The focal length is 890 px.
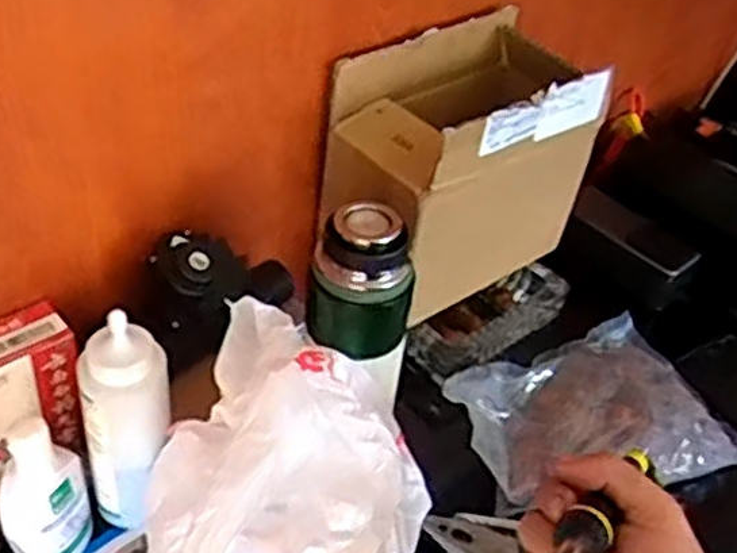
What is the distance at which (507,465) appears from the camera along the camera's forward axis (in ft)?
2.029

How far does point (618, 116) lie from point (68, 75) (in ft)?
1.999

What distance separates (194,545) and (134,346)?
5.67 inches

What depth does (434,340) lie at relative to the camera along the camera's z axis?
691 millimetres

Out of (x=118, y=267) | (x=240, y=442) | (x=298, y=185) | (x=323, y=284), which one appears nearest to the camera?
(x=240, y=442)

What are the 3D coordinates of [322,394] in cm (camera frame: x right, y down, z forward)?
(-2.4, 6.2, 47.0)

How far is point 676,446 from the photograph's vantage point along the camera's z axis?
638 mm

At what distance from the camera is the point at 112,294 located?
1.947 ft

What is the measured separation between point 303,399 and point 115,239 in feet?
0.664

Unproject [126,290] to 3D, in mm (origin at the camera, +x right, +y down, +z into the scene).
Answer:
(-163, 9, 597)

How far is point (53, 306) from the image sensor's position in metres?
0.561

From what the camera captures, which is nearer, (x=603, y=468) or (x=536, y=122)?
(x=603, y=468)

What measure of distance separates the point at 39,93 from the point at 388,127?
24.1 cm

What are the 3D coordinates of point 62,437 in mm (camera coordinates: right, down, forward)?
(-198, 104, 578)

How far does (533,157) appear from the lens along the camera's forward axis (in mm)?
658

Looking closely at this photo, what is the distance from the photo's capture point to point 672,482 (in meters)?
0.649

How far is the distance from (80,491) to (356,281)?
8.54 inches

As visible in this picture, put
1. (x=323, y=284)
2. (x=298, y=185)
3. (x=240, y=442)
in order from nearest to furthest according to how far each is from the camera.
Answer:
(x=240, y=442), (x=323, y=284), (x=298, y=185)

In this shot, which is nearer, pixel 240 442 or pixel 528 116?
pixel 240 442

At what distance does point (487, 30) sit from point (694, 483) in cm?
37.4

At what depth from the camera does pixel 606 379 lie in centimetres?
66.0

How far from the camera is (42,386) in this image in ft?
1.794

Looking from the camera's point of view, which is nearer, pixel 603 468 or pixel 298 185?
pixel 603 468
